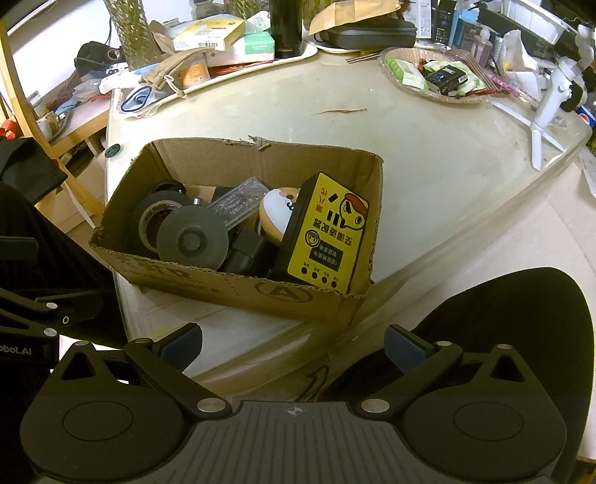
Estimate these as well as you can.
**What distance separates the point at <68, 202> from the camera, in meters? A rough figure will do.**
Roughly 0.74 meters

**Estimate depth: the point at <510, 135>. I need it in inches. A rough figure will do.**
Roughly 14 inches

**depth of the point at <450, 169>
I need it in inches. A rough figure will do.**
Roughly 13 inches

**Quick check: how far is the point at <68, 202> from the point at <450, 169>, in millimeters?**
Roughly 1099 millimeters

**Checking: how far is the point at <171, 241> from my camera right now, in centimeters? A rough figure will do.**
Roughly 20 centimeters

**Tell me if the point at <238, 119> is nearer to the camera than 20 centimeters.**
No

